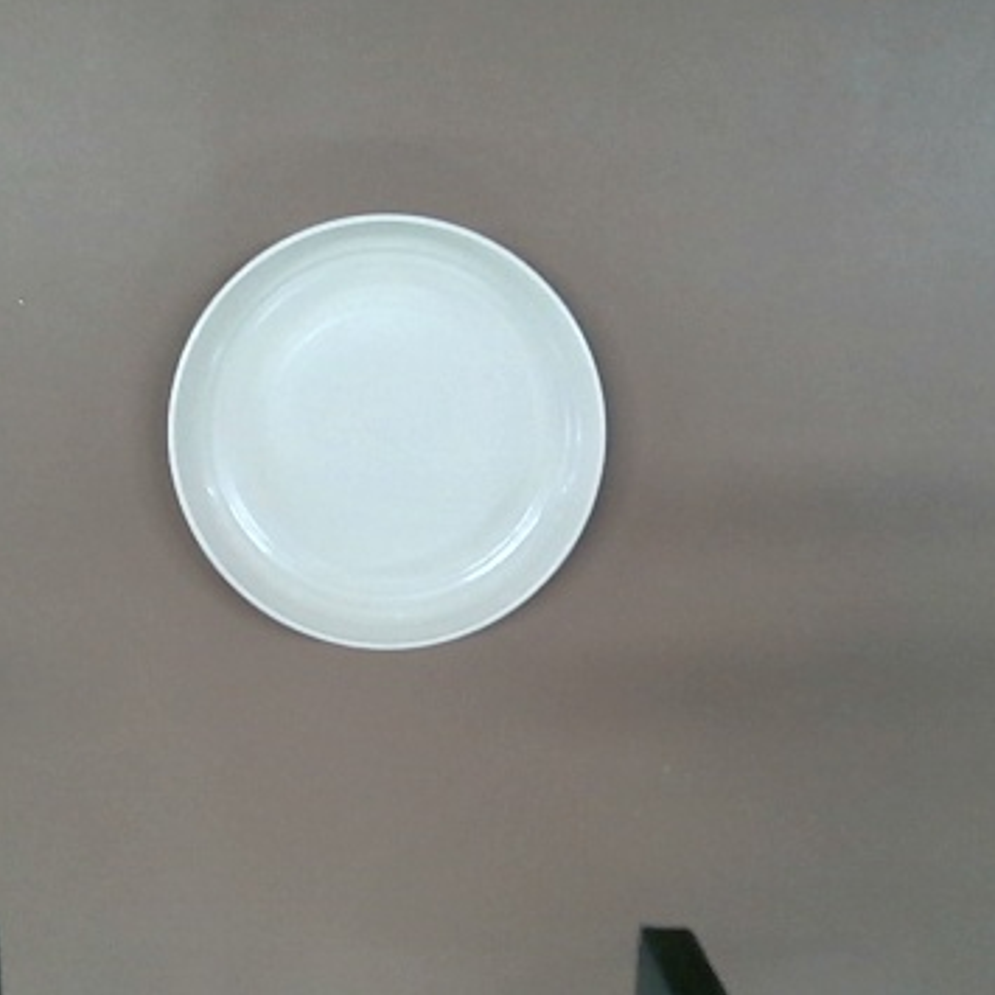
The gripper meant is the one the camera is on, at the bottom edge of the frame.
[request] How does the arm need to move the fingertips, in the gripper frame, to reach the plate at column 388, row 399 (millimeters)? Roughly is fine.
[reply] 9 to the right, then 93 up, then 357 forward
